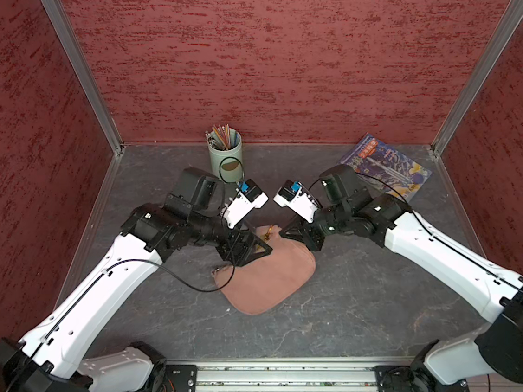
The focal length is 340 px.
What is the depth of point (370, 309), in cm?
87.2
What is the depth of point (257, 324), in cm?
83.6
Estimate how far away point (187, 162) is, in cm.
118.2
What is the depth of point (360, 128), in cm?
121.9
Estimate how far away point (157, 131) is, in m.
1.22
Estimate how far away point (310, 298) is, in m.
0.88
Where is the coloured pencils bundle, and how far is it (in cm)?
(219, 134), 106.5 cm
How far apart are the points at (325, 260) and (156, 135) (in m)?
0.74
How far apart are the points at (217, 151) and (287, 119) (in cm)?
30.6
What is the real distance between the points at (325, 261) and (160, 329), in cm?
46.6
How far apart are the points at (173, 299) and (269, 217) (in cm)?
36.0
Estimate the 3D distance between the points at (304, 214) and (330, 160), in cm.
55.8
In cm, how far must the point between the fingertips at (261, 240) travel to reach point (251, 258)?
6.8
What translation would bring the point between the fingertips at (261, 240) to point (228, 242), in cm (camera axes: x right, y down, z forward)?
-6.1, -1.3, -8.4
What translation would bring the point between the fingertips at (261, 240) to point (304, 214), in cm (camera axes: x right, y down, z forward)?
8.7, -5.7, -1.5
